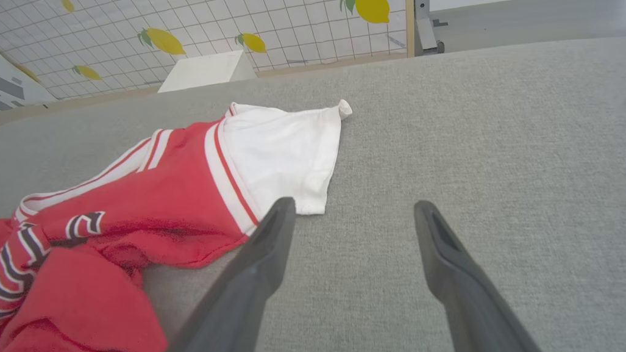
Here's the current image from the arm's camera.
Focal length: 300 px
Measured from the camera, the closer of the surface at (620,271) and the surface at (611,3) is the surface at (620,271).
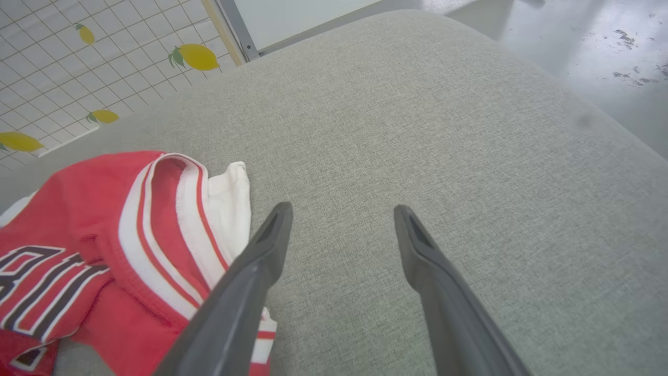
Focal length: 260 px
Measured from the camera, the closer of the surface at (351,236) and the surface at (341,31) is the surface at (351,236).
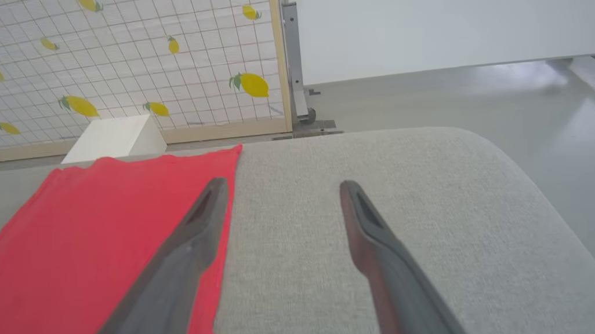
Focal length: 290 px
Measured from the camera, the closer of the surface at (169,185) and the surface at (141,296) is the surface at (141,296).
